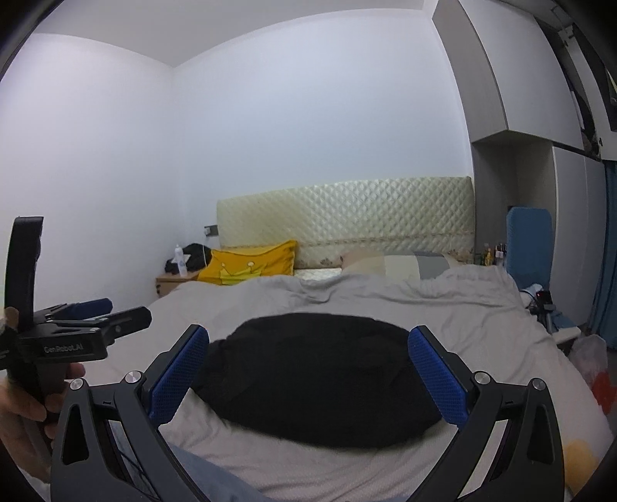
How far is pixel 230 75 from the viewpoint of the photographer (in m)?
1.342

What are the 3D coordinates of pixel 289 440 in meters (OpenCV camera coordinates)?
(-0.037, 0.362, 0.361)

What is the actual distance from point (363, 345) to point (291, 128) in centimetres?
139.2

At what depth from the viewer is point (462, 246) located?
1.214 m

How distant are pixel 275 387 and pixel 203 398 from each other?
0.179 metres

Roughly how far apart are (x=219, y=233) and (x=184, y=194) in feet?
1.736

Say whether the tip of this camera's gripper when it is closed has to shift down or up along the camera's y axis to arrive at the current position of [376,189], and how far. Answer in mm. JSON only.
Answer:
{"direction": "up", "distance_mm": 419}

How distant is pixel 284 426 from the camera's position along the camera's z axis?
0.339m

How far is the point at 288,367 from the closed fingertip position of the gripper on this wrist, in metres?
0.323

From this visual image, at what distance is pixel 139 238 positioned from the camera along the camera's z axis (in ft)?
4.385

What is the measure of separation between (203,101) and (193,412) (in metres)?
1.970

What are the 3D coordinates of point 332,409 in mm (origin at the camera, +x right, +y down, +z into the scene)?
(40, 256, 335)

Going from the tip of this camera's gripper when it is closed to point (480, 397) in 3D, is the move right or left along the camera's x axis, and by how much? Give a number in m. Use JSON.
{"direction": "right", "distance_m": 0.055}

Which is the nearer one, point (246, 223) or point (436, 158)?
point (436, 158)

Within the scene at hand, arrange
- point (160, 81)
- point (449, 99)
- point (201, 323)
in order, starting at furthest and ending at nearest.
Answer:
point (160, 81), point (449, 99), point (201, 323)

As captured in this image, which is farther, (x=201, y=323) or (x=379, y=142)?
(x=379, y=142)

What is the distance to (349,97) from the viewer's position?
48.71 inches

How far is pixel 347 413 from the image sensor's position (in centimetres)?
32.7

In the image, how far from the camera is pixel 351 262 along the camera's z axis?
4.002 ft

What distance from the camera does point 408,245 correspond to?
4.247 feet

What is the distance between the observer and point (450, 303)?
0.751 meters

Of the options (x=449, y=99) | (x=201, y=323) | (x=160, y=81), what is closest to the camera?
(x=201, y=323)

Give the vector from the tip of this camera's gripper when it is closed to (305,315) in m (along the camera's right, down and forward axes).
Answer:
(-0.007, 0.108, 0.444)

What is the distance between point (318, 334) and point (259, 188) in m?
1.256

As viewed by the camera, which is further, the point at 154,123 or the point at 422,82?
the point at 154,123

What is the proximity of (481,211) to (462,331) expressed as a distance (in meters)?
0.947

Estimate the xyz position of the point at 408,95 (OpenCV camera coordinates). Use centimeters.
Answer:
(62.8, -100.7, 113.8)
